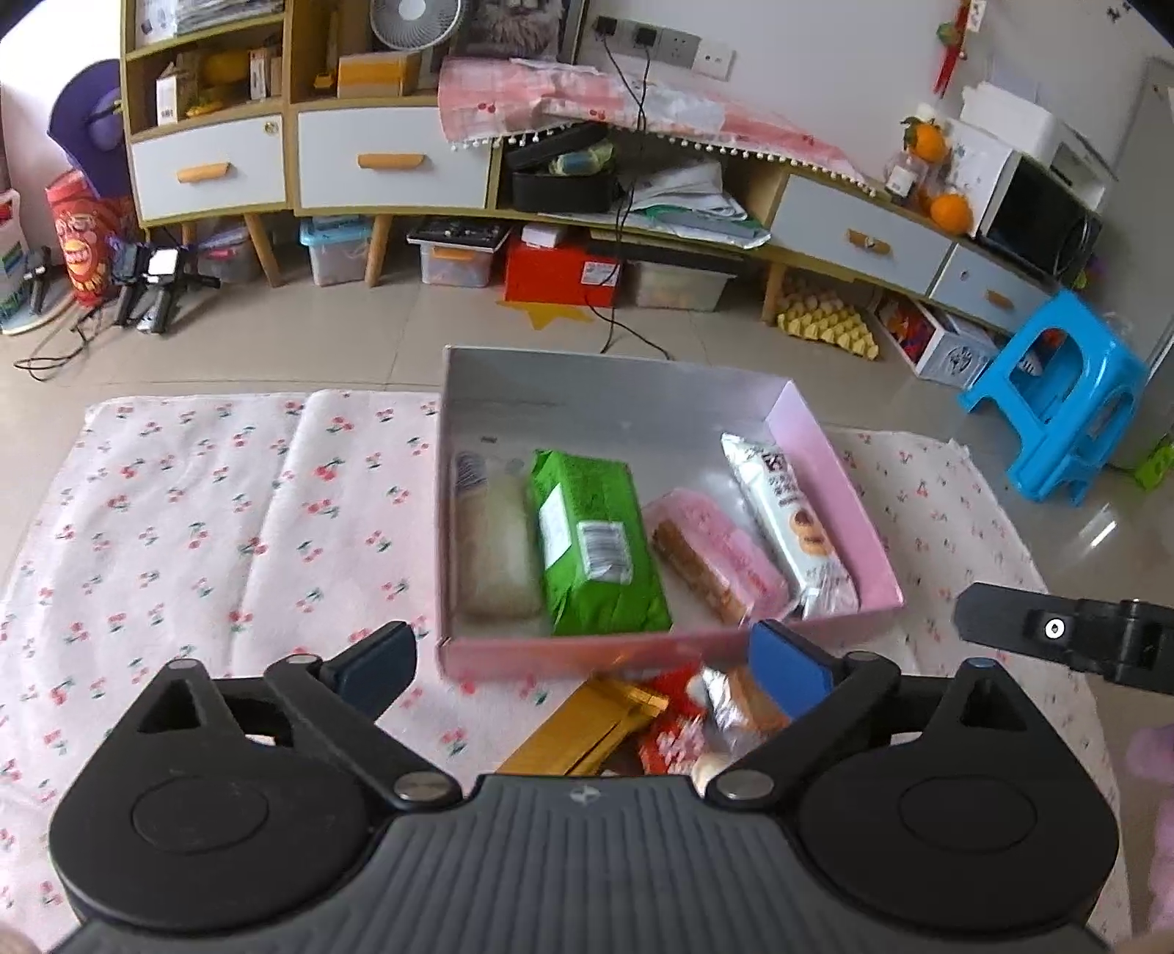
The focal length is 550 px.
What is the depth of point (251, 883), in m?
0.037
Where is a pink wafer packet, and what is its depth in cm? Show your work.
Pixel: (716, 555)
Edges: (687, 584), (744, 531)
Apparent span = √((744 - 687)² + (584 - 531)²) = 78 px
Physical span ≈ 4.4 cm
Distance = focal length × physical span / apparent span = 550 × 4.4 / 78 = 31.0 cm
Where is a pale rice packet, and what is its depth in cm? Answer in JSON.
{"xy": [492, 544], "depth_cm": 27.0}
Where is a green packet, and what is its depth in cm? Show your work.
Pixel: (595, 544)
Edges: (542, 547), (645, 536)
Apparent span = √((645 - 542)² + (547 - 536)²) = 104 px
Physical span ≈ 5.0 cm
Distance = focal length × physical span / apparent span = 550 × 5.0 / 104 = 26.4 cm
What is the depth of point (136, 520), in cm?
25.4
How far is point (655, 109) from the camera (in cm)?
79.0
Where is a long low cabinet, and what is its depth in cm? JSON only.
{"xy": [397, 162], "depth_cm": 78.8}
